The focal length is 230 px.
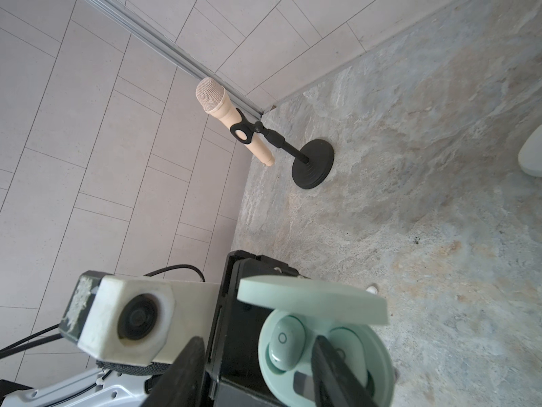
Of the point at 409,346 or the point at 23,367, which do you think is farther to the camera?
the point at 23,367

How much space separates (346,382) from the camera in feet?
0.221

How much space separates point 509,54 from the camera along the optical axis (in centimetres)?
34.4

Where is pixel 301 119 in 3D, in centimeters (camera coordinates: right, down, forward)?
(8.1, -21.3, 65.1)

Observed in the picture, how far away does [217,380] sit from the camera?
0.435 feet

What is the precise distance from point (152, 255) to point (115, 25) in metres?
0.604

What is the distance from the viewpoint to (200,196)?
0.754 meters

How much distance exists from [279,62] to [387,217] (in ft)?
1.561

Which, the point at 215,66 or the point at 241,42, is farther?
the point at 215,66

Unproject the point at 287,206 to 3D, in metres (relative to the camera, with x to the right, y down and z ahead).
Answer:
(0.040, 0.009, 0.596)

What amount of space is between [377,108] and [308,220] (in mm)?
252

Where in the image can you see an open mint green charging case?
(376, 374)

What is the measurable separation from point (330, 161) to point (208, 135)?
0.450m

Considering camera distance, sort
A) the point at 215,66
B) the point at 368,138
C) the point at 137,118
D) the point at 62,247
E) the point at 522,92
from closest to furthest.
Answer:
the point at 522,92 → the point at 368,138 → the point at 62,247 → the point at 137,118 → the point at 215,66

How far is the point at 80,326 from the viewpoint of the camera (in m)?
0.105

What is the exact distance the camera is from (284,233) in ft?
1.885

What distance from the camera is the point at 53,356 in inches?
20.02

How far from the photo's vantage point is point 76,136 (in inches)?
21.92
